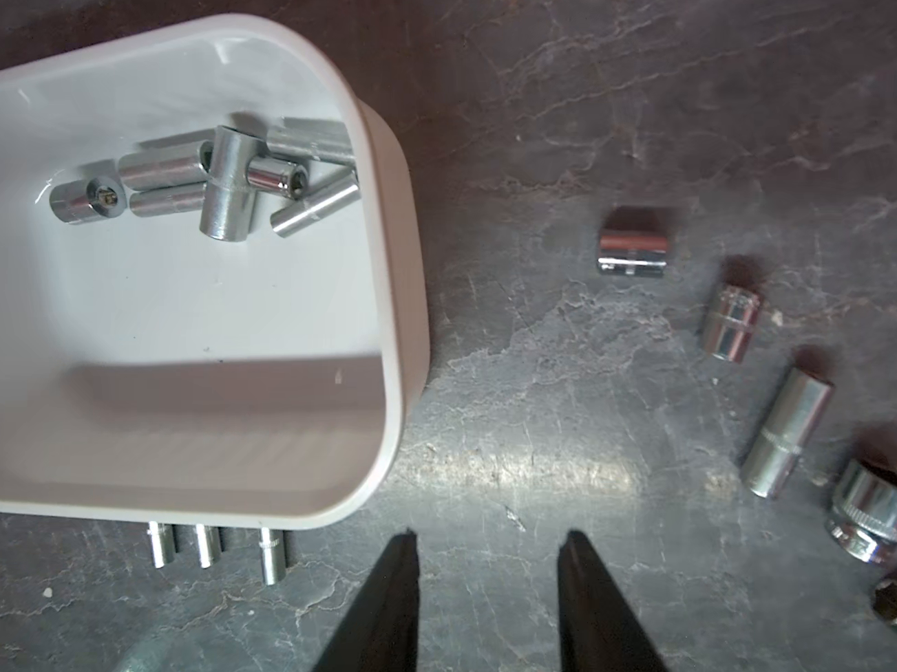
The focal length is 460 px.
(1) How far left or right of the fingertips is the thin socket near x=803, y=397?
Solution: Right 0.118 m
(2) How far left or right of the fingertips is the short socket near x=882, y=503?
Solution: Right 0.140 m
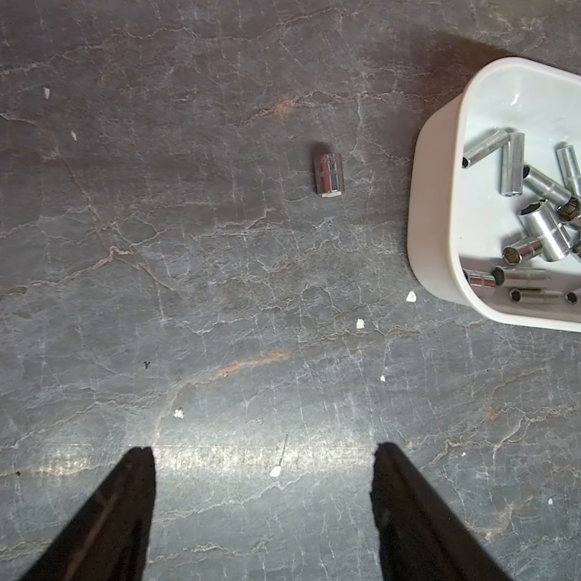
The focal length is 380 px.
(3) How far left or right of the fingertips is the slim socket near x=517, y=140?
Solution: Right 0.212 m
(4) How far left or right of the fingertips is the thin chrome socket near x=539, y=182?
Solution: Right 0.232 m
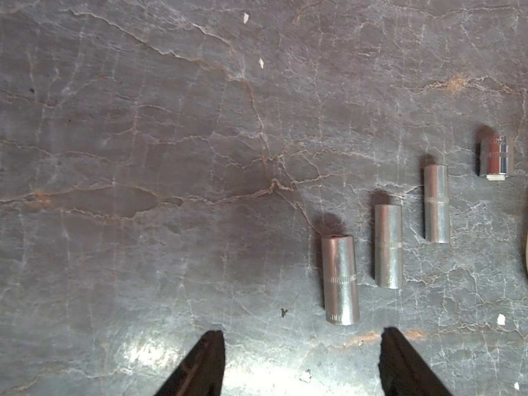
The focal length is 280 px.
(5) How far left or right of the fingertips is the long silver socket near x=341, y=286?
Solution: Right 0.023 m
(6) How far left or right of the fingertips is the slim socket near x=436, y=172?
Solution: Right 0.089 m
